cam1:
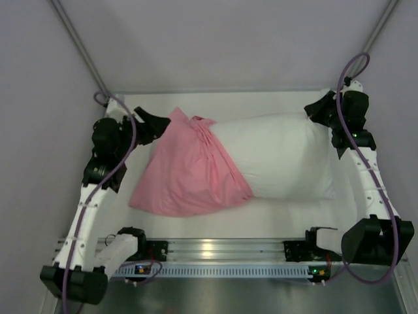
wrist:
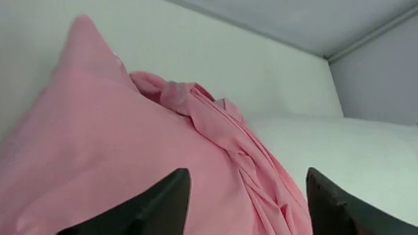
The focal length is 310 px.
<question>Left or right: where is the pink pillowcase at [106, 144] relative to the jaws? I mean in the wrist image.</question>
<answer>Left</answer>
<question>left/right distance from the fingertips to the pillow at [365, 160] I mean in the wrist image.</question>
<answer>Right 6 inches</answer>
